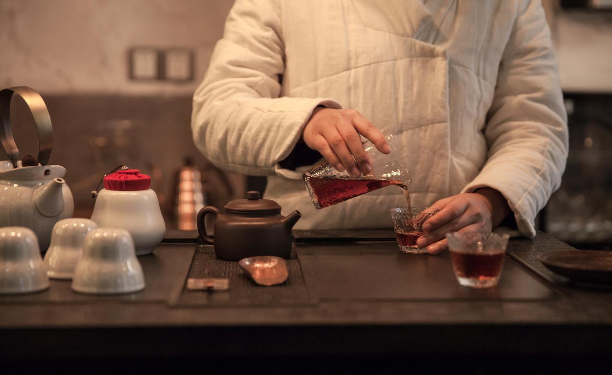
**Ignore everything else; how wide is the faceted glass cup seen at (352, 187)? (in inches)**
3.1 in.

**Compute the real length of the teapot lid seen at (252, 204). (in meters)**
0.081 m.

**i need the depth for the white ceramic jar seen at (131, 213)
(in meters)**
1.475 m.

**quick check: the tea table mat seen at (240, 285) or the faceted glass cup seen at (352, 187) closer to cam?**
The tea table mat.

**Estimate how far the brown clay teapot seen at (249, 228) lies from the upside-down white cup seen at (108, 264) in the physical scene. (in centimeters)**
25.4 cm.

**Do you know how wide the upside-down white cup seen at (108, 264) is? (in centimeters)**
9.0 cm.

